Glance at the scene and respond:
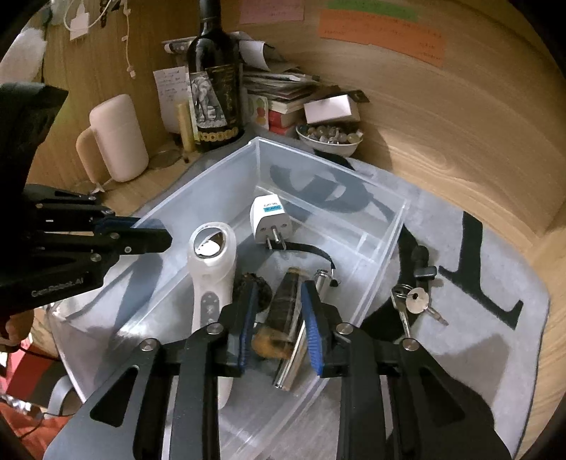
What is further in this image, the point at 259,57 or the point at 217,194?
the point at 259,57

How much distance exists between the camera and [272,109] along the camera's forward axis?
0.30m

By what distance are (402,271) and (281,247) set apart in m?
0.13

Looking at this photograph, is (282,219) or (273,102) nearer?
(282,219)

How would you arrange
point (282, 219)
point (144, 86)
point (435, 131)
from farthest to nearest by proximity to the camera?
point (144, 86), point (435, 131), point (282, 219)

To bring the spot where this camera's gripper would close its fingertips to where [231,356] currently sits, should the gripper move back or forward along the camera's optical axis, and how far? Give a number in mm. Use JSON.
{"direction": "back", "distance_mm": 61}

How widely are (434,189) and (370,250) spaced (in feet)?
0.77

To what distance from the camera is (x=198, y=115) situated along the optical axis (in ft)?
0.88

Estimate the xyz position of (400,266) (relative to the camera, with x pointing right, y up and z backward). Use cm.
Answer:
(13.0, -3.4, -20.3)

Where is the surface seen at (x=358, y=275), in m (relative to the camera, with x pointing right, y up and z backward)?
(0.079, -0.039, -0.197)

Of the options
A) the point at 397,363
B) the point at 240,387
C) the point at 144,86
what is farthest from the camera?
the point at 144,86

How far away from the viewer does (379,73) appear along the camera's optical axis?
24.7cm

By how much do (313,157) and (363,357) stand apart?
6.67 inches

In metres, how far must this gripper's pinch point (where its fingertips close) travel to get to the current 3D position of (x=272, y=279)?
0.07

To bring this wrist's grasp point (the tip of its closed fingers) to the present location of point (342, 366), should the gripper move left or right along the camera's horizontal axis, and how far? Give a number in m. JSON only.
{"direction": "right", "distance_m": 0.022}

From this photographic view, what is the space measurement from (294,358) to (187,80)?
1.246ft

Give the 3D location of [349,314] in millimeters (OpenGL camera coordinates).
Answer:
(63, -69, -173)

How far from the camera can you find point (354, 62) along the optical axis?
25.8 cm

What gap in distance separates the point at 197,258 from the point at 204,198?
5.8 centimetres

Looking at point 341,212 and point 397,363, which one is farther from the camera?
point 341,212

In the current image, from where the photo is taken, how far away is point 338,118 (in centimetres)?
28.0

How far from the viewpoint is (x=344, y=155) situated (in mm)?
309

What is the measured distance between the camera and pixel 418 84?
0.724ft

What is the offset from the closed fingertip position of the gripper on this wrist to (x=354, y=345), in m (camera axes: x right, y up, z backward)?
(0.027, -0.003, 0.062)

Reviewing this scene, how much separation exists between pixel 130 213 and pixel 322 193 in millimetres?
268

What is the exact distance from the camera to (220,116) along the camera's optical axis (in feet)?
0.87

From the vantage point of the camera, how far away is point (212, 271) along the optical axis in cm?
16.1
